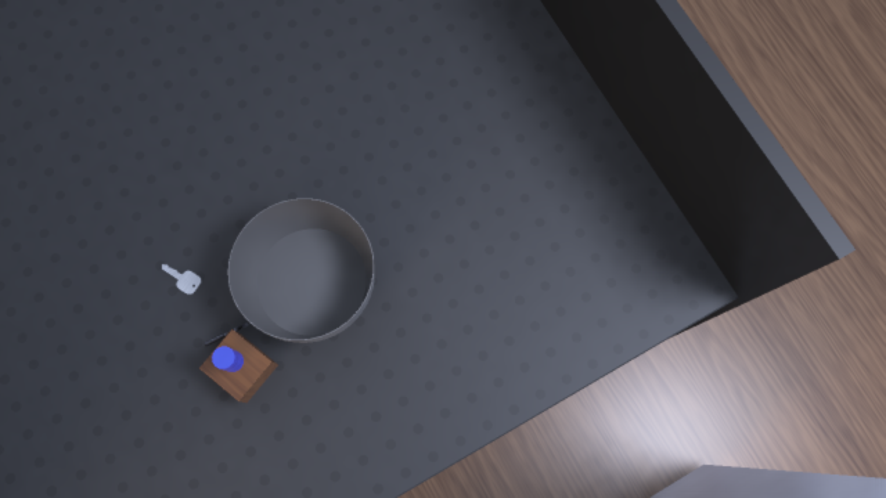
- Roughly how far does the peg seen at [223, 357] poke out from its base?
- about 4 centimetres
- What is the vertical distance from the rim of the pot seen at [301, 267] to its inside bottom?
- about 8 centimetres
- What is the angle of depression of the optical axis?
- about 76°
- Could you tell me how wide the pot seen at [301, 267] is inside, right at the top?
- about 18 centimetres
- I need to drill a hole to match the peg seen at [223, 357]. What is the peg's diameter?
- about 3 centimetres
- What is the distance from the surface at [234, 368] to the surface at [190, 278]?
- about 16 centimetres
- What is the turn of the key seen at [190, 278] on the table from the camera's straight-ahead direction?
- about 58°
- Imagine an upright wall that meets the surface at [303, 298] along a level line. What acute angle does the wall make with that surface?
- about 90°
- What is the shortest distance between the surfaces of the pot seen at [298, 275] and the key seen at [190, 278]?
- about 7 centimetres
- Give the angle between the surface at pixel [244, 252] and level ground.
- about 82°
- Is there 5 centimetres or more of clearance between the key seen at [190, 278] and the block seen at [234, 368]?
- yes
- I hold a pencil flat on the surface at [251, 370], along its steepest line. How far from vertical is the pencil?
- about 88°
